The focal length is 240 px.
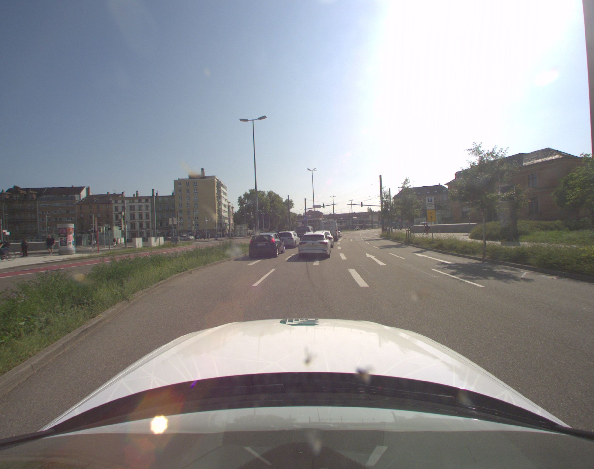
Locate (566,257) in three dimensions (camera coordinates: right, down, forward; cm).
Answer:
(815, 69, 719)

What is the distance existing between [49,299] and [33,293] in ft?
1.33

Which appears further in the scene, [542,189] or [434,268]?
[542,189]

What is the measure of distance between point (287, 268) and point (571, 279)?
857 centimetres

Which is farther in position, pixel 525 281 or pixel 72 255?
pixel 72 255

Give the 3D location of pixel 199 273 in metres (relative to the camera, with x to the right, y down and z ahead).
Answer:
(-3.57, 1.41, 8.64)

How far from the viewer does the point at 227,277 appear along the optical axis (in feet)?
25.6

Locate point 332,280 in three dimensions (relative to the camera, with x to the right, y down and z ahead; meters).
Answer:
(1.05, 1.36, 7.13)

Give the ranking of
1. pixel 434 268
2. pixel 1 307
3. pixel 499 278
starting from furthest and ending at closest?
pixel 434 268, pixel 499 278, pixel 1 307

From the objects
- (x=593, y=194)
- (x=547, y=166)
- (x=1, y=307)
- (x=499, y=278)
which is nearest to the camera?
(x=1, y=307)

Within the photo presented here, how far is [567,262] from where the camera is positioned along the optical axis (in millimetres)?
7047

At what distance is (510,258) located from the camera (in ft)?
31.1

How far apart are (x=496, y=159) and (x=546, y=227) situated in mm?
17976

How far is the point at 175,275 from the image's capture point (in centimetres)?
780

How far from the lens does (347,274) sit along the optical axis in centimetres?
803

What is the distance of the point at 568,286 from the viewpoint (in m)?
5.82

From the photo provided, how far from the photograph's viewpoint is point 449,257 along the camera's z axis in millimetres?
12144

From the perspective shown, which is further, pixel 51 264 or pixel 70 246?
pixel 70 246

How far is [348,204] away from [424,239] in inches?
972

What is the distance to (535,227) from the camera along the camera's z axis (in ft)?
70.1

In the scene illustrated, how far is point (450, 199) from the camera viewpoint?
12957 mm

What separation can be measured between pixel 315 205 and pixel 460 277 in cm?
3694

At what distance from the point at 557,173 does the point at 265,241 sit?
5119 centimetres
